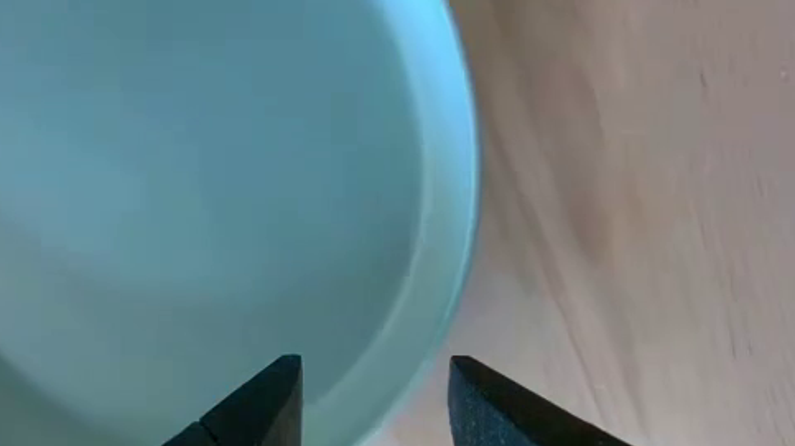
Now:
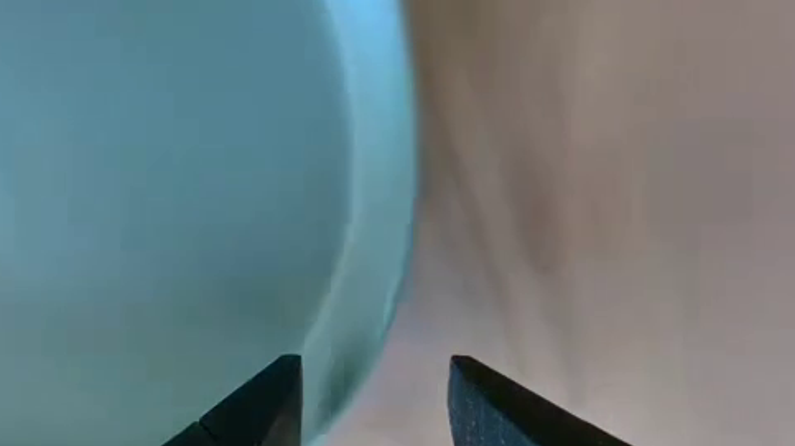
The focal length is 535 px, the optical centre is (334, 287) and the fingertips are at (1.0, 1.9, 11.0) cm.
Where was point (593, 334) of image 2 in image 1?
[645, 322]
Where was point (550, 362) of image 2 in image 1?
[608, 349]
